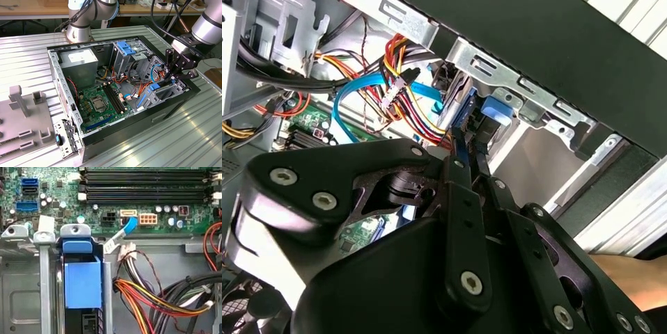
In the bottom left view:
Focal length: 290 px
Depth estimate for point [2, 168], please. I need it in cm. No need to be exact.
It's about 29 cm away.
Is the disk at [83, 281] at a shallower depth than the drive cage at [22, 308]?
Yes
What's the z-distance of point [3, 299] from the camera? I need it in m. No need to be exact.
The depth is 0.31 m.
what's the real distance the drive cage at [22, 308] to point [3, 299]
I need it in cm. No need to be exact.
About 2 cm apart.
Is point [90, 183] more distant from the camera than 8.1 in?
Yes
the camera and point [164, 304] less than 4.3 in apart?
No
